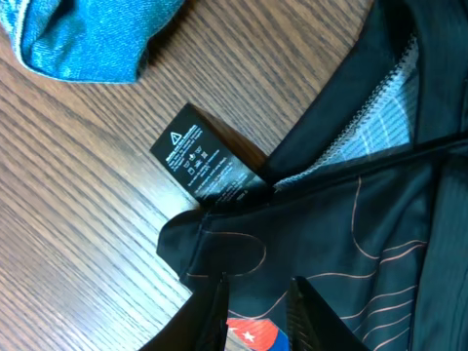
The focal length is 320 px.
Would rotating the camera to the left push the light-blue garment at (79,38) further from the centre of view?
no

Turning the picture 90 degrees clockwise into portrait, which half would hold the black garment at (421,233), the top or bottom?
bottom

